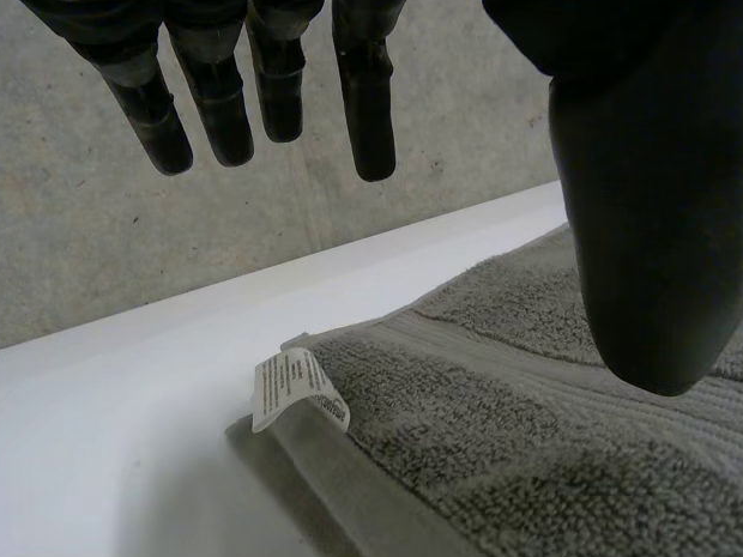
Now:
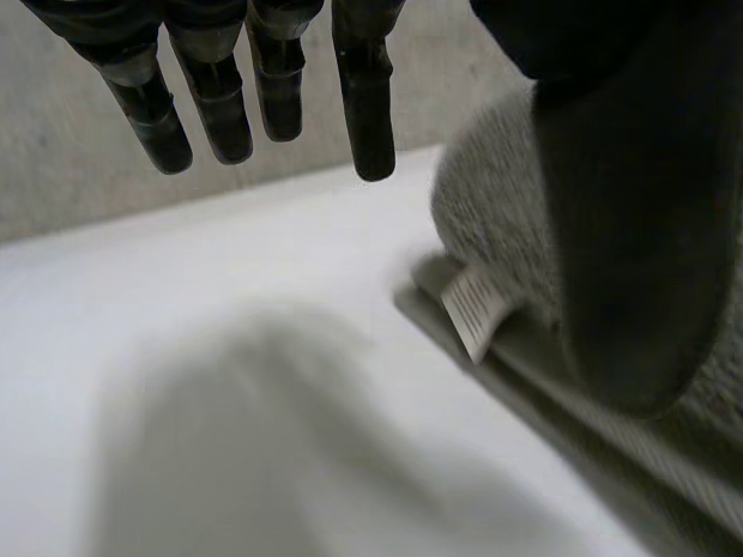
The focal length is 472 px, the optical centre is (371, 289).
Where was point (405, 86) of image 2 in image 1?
[468, 143]
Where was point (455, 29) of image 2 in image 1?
[512, 86]
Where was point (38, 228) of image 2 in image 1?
[129, 301]
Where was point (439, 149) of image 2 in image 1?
[501, 202]
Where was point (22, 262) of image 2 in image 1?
[120, 337]
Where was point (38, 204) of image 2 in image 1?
[130, 278]
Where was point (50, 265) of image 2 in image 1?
[148, 339]
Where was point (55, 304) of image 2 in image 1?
[164, 381]
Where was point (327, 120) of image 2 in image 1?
[394, 182]
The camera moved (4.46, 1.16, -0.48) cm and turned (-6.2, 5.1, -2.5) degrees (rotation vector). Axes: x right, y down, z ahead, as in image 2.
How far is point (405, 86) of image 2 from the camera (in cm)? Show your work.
In image 1: (468, 143)
Lens distortion: small
Corrected for the turn = (468, 143) rotated by (6.2, -5.1, 2.5) degrees = (435, 91)
Parallax in x = 435 - 405 = 30 px
Pixels from centre = 435 - 371 = 64 px
Depth = (focal length * move right - pixels from centre * move ahead) / parallax = (472 * 4.46 - 64 * (-0.48)) / 30 = (2105.12 - (-30.72)) / 30 = 2135.84 / 30 = 71.2 cm
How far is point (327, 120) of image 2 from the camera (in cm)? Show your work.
In image 1: (394, 182)
Lens distortion: small
Corrected for the turn = (394, 182) rotated by (6.2, -5.1, 2.5) degrees = (358, 127)
Parallax in x = 358 - 327 = 31 px
Pixels from centre = 358 - 371 = -13 px
Depth = (focal length * move right - pixels from centre * move ahead) / parallax = (472 * 4.46 - (-13) * (-0.48)) / 31 = (2105.12 - 6.24) / 31 = 2098.88 / 31 = 67.7 cm
